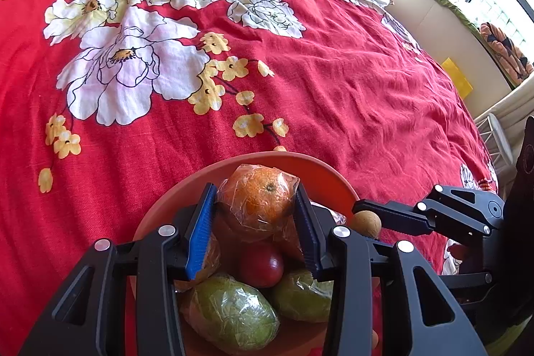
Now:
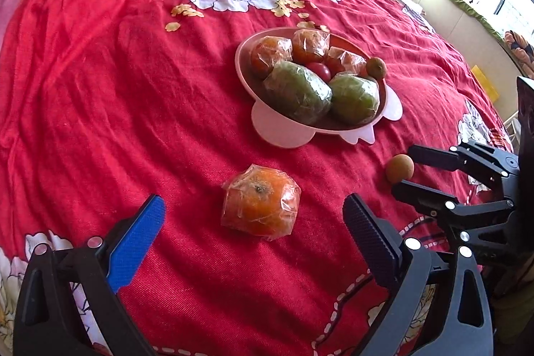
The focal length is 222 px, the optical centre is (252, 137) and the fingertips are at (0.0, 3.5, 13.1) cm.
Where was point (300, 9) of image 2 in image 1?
[240, 81]
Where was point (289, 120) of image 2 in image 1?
out of view
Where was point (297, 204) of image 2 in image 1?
out of view
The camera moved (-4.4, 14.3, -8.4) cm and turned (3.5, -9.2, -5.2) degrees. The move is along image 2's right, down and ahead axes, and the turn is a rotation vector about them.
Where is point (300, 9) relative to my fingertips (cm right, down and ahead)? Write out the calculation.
Match in image 1: (240, 81)
Lens distortion: too large to triangulate
Estimated depth ≈ 26.7 cm
Right of the camera ≈ 6.7 cm
Down from the camera ≈ -17.8 cm
From the fingertips = (right, down, depth) − fingertips = (6.7, -17.8, 26.7) − (0.0, 3.5, 13.1) = (6.7, -21.3, 13.6) cm
If I closed now, would that point be between the fingertips? no
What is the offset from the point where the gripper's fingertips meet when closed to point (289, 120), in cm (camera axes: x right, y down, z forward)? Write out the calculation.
Match in image 1: out of view, so can't triangulate
Estimated depth ≈ 15.6 cm
Right of the camera = (x − centre x) × depth / focal length = (289 − 252) × 15.6 / 222 = 2.6 cm
Down from the camera = (y − centre y) × depth / focal length = (120 − 137) × 15.6 / 222 = -1.2 cm
From the fingertips = (right, down, depth) − fingertips = (2.6, -1.2, 15.6) − (0.0, 3.5, 13.1) = (2.6, -4.7, 2.5) cm
If I closed now, would that point be between the fingertips? no
